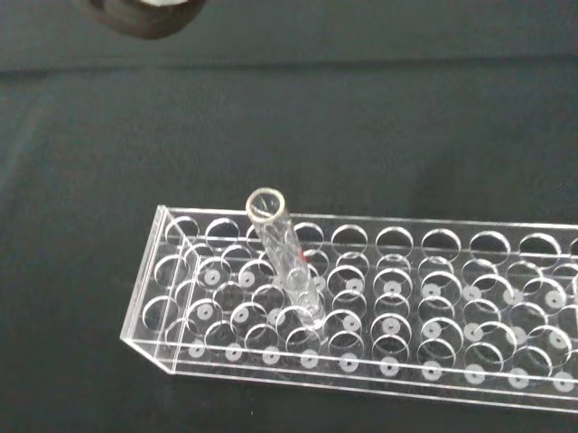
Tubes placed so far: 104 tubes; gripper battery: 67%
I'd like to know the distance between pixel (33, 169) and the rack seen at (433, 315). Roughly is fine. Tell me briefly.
I get 33 cm.

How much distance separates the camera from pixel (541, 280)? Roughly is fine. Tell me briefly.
Maybe 34 cm.

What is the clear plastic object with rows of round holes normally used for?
It is normally used to hold test tubes upright.

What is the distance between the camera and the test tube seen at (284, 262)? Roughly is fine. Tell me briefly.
About 26 cm.

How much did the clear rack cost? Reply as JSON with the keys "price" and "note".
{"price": null, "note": "The price can't be told from the photo."}

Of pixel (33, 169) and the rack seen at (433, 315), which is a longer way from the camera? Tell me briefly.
Pixel (33, 169), it's more distant.

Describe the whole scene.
A transparent rack with rows of round holes sits on a dark surface, holding a single clear tube that leans at an angle. Most of the holes are empty, and part of a dark rounded object shows at the top left edge.

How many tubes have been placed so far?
104 tubes

